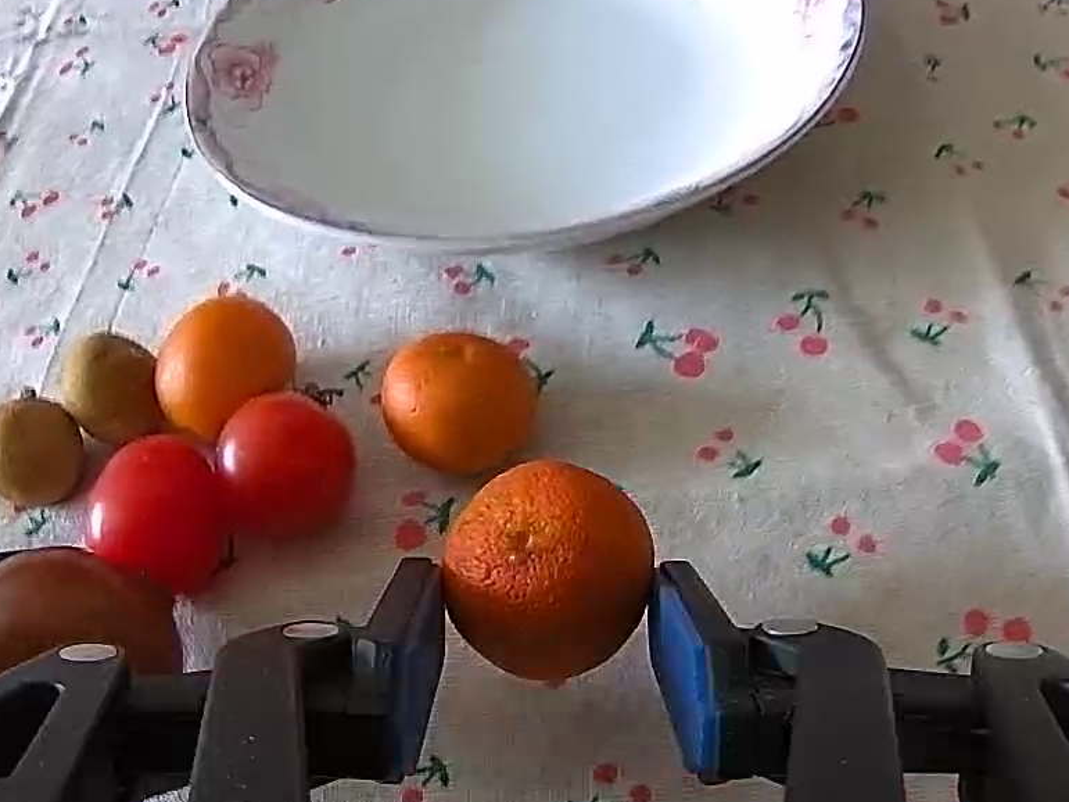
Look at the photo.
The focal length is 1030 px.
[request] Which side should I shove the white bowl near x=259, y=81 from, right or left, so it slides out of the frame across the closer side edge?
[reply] Right.
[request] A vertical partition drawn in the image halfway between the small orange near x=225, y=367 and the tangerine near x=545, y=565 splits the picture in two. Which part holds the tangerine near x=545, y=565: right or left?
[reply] Right.
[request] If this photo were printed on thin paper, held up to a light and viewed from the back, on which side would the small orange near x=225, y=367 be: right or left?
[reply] Right.
